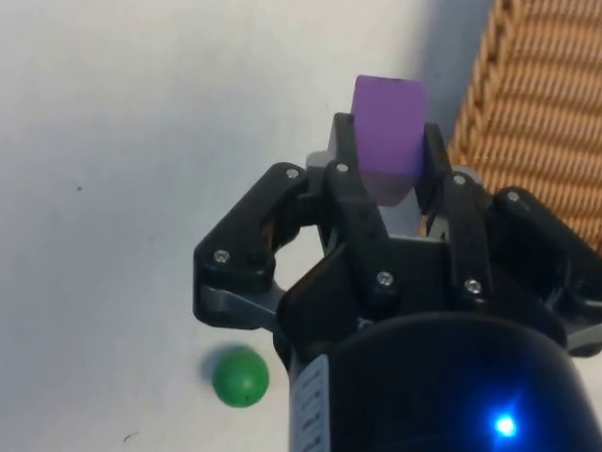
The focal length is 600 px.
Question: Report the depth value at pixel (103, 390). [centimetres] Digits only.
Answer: 46.9

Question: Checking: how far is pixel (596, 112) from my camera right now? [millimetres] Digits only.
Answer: 395

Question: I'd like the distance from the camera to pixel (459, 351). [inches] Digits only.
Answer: 4.4

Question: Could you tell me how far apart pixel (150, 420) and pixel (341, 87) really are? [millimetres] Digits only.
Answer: 306

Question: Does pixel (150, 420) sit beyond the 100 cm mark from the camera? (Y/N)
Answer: N

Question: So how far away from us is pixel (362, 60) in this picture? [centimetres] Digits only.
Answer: 37.5

